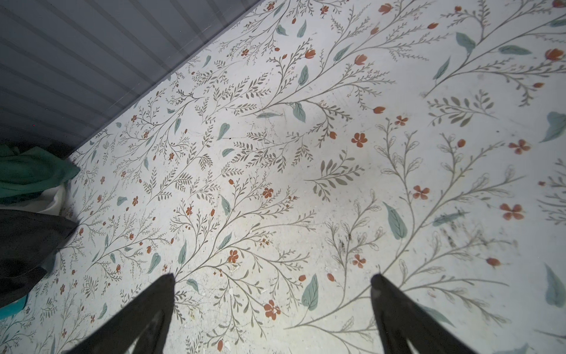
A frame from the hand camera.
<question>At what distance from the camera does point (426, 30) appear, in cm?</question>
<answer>About 23.2 centimeters from the camera.</answer>
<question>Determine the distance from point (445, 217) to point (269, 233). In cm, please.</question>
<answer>They're about 17.9 centimeters apart.</answer>
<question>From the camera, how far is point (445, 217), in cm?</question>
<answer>Roughly 18.1 centimeters.</answer>
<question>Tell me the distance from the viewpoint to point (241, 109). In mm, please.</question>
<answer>Approximately 324 millimeters.</answer>
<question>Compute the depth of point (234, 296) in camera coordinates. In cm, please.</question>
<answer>24.5 centimeters, roughly.</answer>
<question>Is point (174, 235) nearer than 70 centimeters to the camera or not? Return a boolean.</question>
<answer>True</answer>
